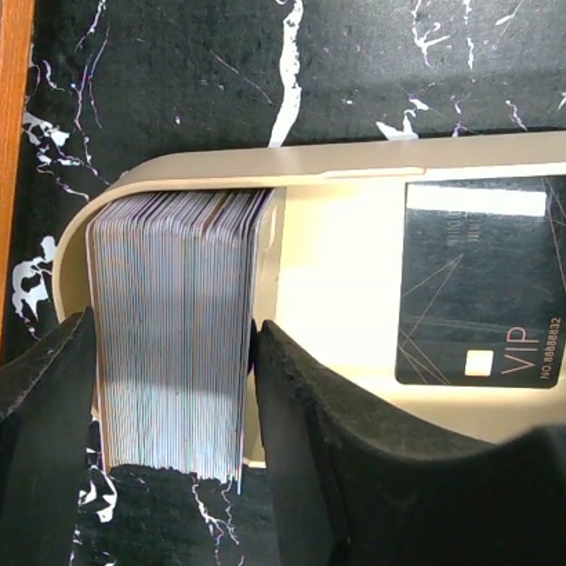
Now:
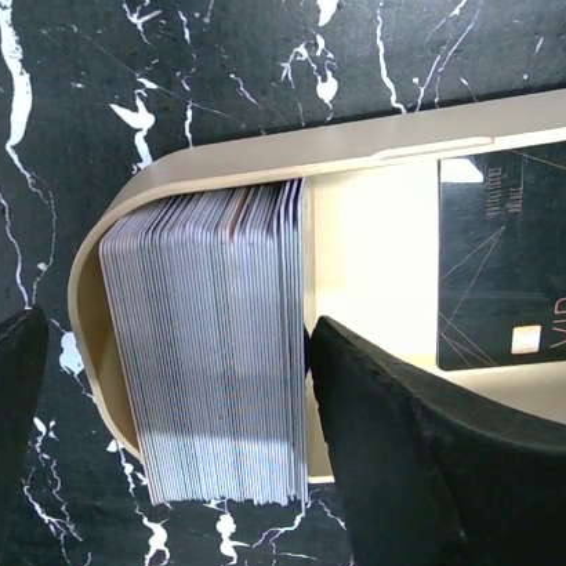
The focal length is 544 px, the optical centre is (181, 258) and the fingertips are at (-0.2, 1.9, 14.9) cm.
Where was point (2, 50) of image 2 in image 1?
[279, 64]
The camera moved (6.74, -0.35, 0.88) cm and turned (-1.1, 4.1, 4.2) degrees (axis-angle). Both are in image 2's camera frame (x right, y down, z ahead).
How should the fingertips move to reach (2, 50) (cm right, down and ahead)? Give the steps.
Same point in image 1: (279, 64)
Lens distortion: small
Without the rotation = (279, 64) rotated by (1.1, -4.1, -4.2) degrees = (225, 49)
Disparity in x = 225 - 2 = 223 px
Pixels from centre = 225 - 181 = 44 px
Depth = (focal length * move right - pixels from centre * move ahead) / disparity = (544 * 6.74 - 44 * 0.88) / 223 = (3666.56 - 38.72) / 223 = 3627.84 / 223 = 16.3 cm
Right of the camera = (x - centre x) * depth / focal length = (2 - 181) * 16.3 / 544 = -5.4 cm
Down from the camera = (y - centre y) * depth / focal length = (50 - 258) * 16.3 / 544 = -6.2 cm
Offset = (right, down, depth) - fingertips = (-5.4, -6.2, 16.3) - (-0.2, 1.9, 14.9) = (-5.2, -8.1, 1.4) cm
Would the fingertips close on that exact spot? no
